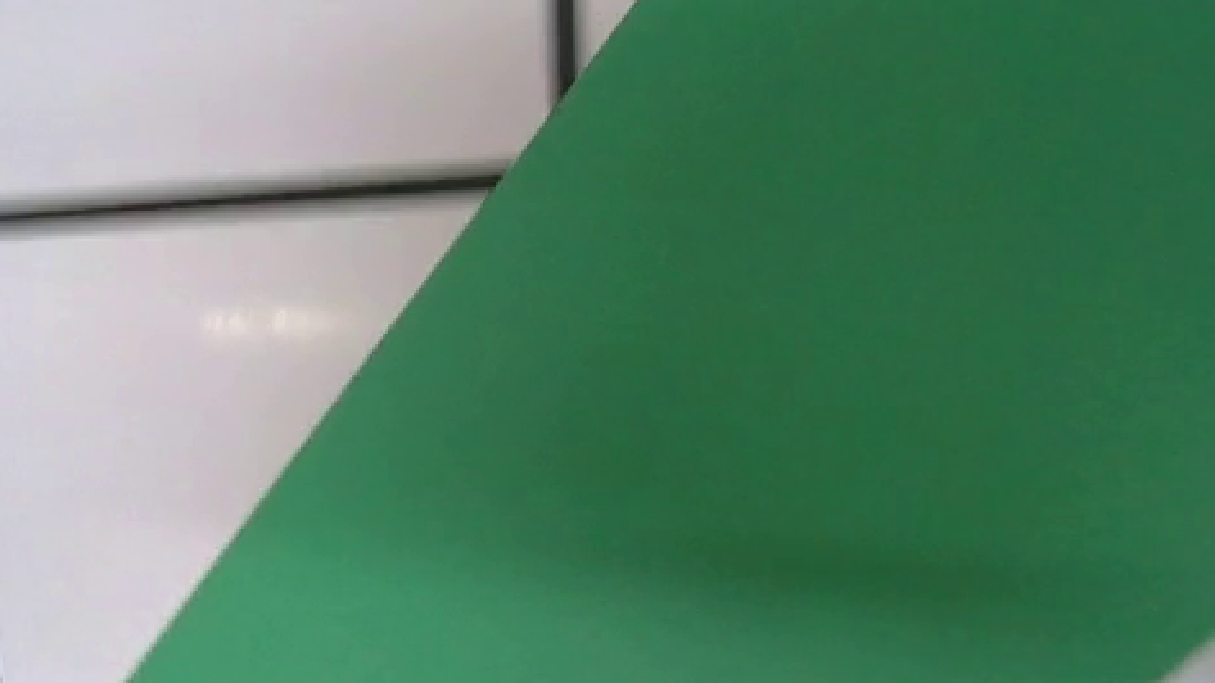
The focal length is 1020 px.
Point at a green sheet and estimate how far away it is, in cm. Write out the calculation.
Location: (841, 404)
Edge pixels: (521, 161), (1179, 658)
Size in pixels = √((1179 − 521)² + (658 − 161)²) = 825 px
Actual size ≈ 9.6 cm
Distance from the camera = focal length × actual size / size in pixels = 1020 × 9.6 / 825 = 11.9 cm
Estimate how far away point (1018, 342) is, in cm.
11.4
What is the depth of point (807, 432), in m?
0.122
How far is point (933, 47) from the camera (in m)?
0.112
